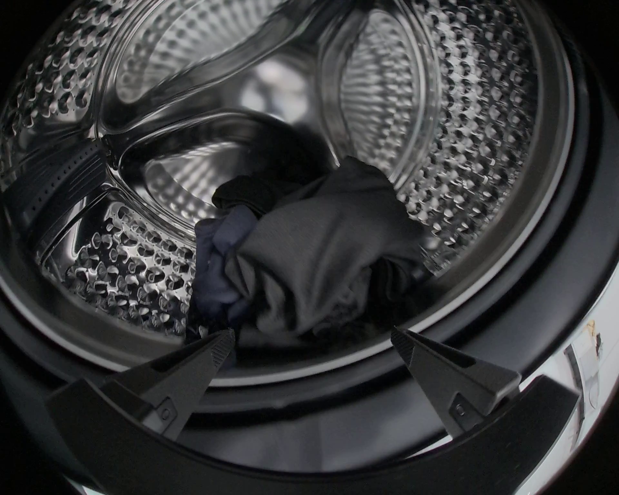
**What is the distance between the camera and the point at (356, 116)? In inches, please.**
Somewhere near 7.1 inches.

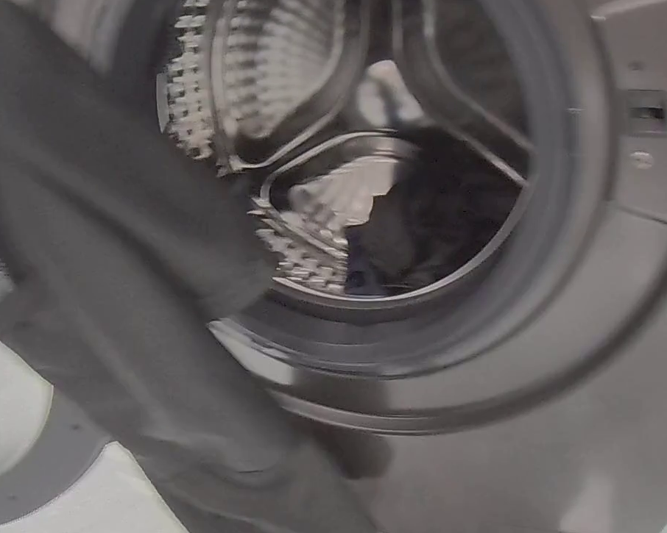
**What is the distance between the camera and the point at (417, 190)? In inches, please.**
Somewhere near 15.0 inches.

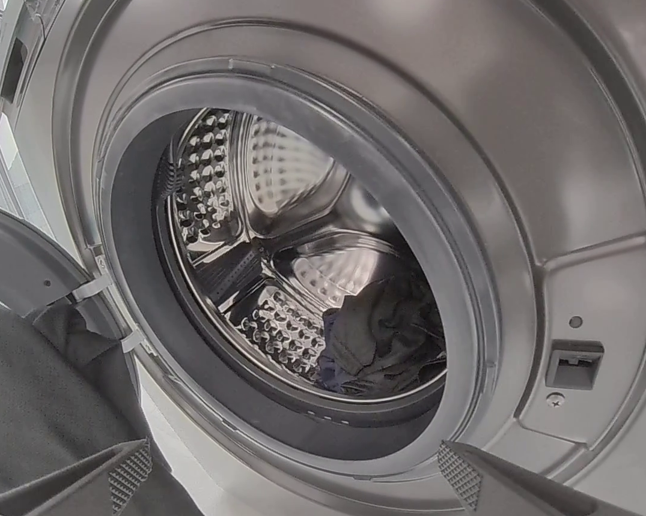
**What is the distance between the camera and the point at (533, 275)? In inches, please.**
Somewhere near 4.1 inches.

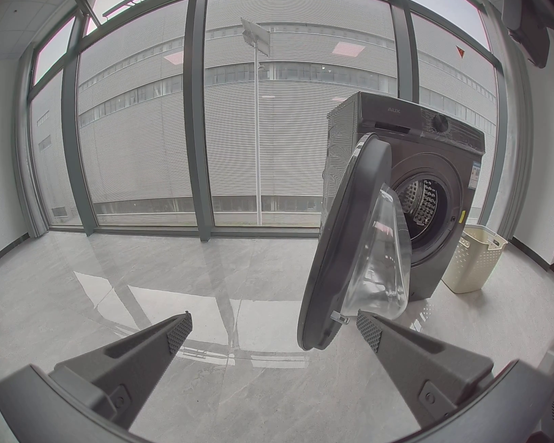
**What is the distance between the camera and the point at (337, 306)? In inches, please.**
Somewhere near 8.4 inches.

